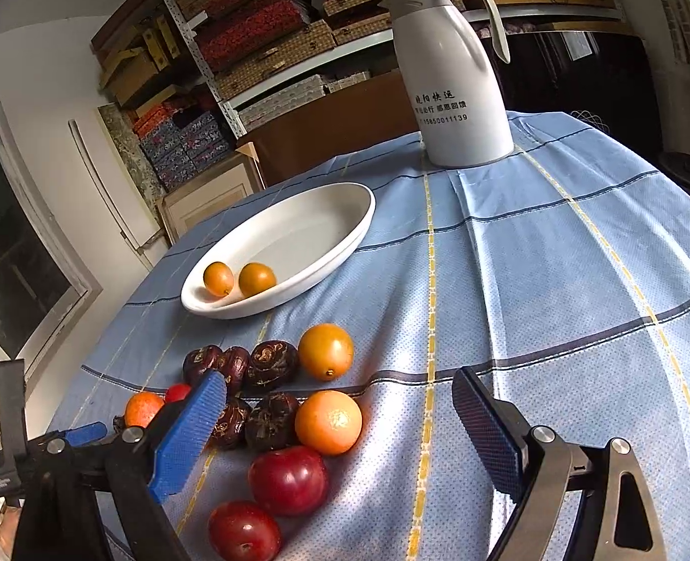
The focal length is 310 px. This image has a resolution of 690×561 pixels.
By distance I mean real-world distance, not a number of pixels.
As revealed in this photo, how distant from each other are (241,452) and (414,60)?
1.556 feet

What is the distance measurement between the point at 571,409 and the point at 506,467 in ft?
0.31

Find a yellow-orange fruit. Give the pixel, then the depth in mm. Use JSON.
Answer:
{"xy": [326, 351], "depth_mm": 189}

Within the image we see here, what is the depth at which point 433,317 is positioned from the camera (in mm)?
211

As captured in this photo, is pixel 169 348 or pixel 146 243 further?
pixel 146 243

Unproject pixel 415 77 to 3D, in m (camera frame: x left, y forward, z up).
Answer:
(-0.098, 0.350, 0.278)

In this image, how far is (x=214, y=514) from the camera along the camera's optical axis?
0.368 feet

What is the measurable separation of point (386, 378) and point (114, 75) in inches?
75.84

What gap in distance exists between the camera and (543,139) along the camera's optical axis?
36.1 centimetres

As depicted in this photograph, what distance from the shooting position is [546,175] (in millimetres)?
292

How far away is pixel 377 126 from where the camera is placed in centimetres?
110.4

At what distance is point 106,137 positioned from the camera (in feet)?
3.65

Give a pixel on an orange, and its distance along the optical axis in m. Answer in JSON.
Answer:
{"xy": [329, 423], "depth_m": 0.146}

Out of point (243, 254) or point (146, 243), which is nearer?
point (243, 254)

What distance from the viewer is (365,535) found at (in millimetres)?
112

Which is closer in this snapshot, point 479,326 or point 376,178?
point 479,326

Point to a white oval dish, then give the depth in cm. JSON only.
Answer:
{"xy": [318, 226], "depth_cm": 40.1}

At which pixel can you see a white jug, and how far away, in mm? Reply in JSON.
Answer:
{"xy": [453, 91], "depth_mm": 328}

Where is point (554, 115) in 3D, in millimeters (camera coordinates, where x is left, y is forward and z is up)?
(-379, 404, 300)

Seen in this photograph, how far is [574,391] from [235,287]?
1.153ft

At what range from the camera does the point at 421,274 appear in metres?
0.25
